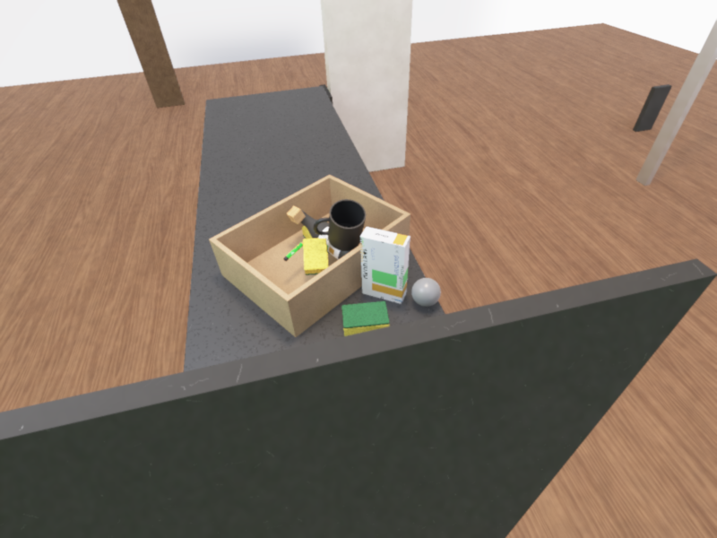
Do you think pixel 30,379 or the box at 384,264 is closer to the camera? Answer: the box at 384,264
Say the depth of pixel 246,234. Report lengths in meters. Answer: 1.026 m
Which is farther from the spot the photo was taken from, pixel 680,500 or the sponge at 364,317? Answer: pixel 680,500
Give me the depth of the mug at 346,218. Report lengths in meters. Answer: 0.992 m
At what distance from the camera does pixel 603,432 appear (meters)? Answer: 1.351 m
